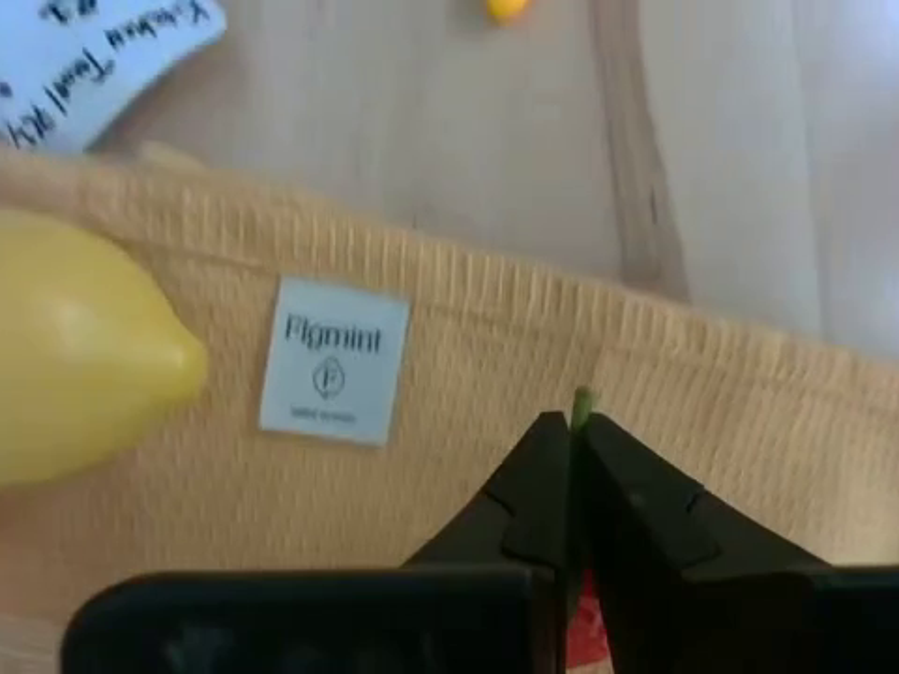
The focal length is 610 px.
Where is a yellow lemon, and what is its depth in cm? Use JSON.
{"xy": [68, 354], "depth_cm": 8.8}
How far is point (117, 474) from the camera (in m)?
0.115
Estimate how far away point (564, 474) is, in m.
0.079
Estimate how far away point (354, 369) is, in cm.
12.3
